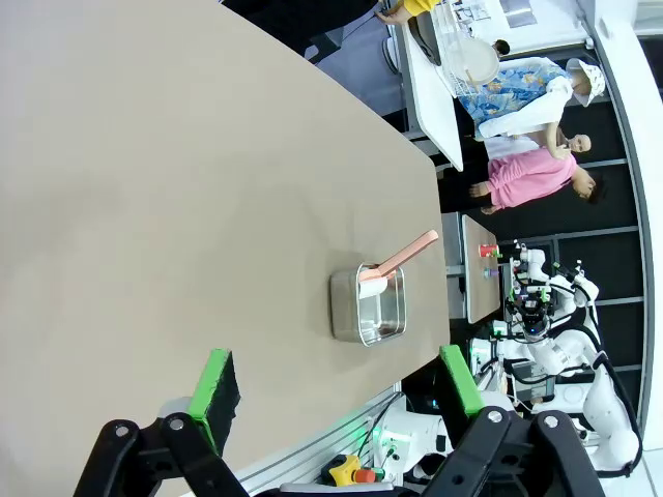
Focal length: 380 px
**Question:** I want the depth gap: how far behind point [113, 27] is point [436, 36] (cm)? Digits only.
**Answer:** 126.2

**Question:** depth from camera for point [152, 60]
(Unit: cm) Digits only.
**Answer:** 33.2

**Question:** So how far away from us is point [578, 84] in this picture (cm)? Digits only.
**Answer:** 163.1

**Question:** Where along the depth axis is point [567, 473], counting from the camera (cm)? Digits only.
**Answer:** 7.5

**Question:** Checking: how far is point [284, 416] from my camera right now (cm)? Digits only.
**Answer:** 45.5

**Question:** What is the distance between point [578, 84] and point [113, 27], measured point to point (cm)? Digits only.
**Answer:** 221.6

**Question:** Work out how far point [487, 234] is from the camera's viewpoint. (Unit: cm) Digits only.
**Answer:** 250.4

